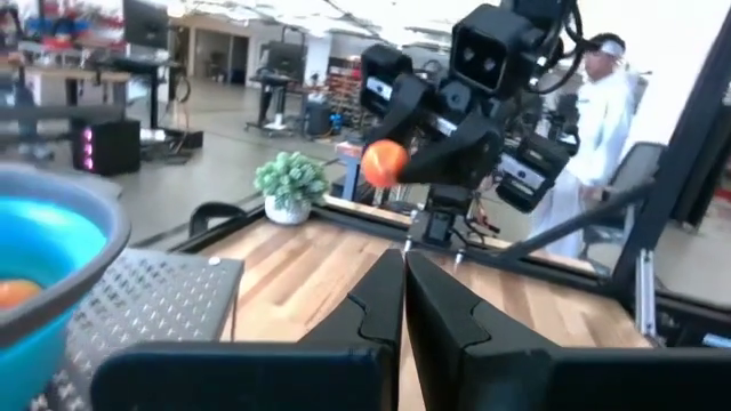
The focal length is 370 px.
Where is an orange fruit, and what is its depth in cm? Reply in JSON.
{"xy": [384, 159], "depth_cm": 24.2}
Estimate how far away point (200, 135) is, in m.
4.599
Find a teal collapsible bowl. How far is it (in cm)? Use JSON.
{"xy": [64, 224], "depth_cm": 21.4}
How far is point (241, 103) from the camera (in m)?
5.242
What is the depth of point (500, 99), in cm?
28.7
